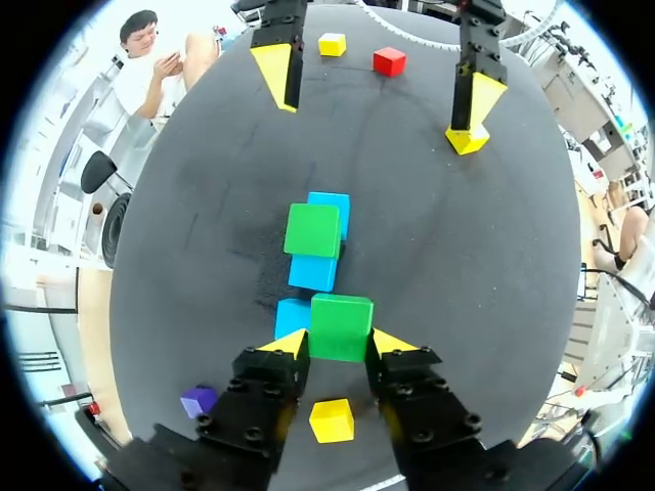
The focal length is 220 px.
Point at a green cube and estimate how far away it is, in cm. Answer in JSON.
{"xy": [342, 317], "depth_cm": 10.1}
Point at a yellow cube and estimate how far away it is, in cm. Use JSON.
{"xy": [331, 418], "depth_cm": 13.5}
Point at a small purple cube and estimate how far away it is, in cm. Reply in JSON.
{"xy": [199, 399], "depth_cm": 14.3}
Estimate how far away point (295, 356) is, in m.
0.079
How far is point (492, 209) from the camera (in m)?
0.176
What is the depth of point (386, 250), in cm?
17.9
